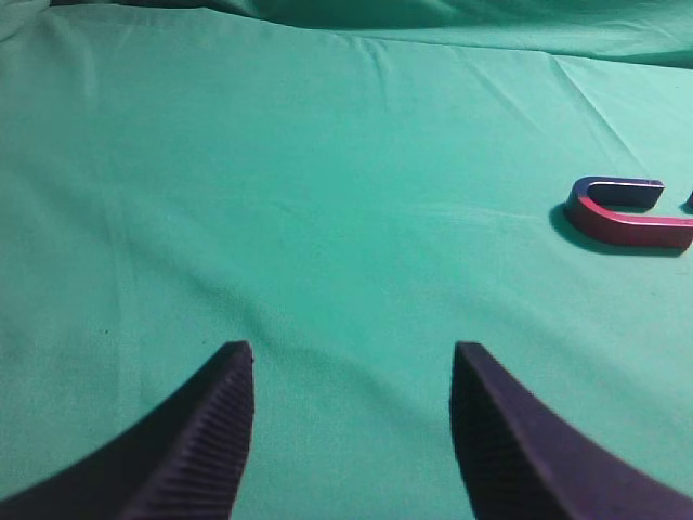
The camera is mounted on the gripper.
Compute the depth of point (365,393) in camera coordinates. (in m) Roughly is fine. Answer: Around 0.24 m
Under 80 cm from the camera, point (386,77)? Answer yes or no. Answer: Yes
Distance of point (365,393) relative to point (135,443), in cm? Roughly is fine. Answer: Around 17 cm
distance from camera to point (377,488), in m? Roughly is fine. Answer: Around 0.21 m
